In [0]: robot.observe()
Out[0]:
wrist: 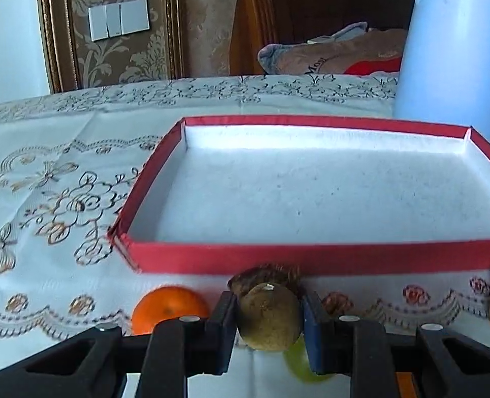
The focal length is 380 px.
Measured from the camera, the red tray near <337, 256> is 22.4 cm away.
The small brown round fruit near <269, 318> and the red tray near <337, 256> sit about 10.2 cm from each other.
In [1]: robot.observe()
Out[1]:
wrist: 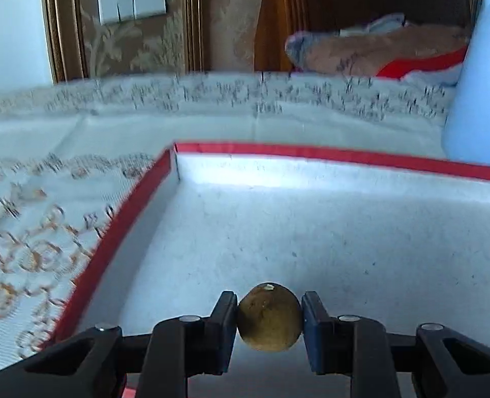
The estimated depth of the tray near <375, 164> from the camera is 27.8 cm.
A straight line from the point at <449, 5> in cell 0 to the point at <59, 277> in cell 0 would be 46.2 cm long.
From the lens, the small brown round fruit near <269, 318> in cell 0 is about 13.3 cm away.
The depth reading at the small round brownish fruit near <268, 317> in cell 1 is 13.2 cm.
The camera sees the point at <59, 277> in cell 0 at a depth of 24.2 cm.
